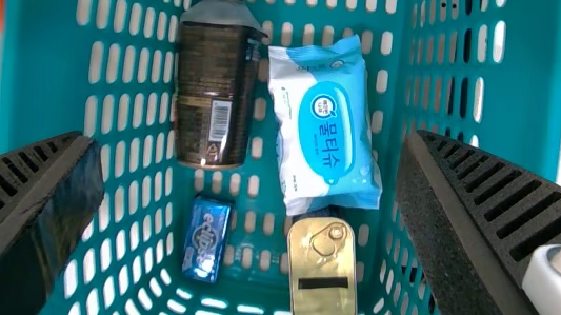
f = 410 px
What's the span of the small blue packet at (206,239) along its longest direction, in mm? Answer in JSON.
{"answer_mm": 76}
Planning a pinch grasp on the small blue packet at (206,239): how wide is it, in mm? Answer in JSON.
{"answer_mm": 35}
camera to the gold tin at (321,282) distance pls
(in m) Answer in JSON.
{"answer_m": 0.350}
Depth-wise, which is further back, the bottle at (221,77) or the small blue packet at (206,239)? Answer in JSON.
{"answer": "small blue packet"}
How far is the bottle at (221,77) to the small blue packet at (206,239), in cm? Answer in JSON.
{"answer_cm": 16.0}
